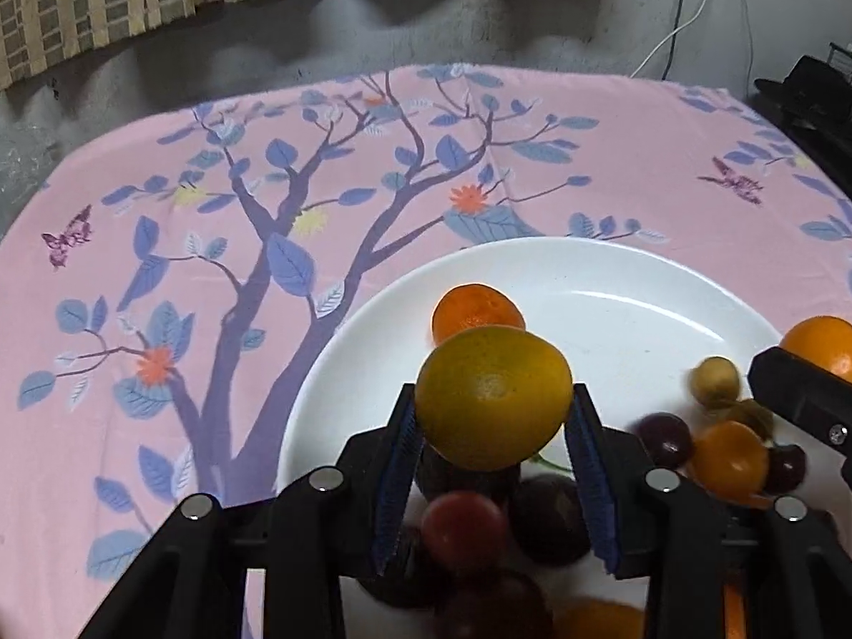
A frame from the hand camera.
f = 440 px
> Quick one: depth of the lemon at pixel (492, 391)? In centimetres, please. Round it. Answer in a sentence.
The camera sees the lemon at pixel (492, 391) at a depth of 10 centimetres.
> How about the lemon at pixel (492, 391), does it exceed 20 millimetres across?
Yes
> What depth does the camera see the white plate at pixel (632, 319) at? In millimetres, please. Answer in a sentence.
The camera sees the white plate at pixel (632, 319) at a depth of 237 millimetres.
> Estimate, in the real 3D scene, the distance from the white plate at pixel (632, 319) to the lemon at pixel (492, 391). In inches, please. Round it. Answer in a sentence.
The distance from the white plate at pixel (632, 319) to the lemon at pixel (492, 391) is 6 inches.
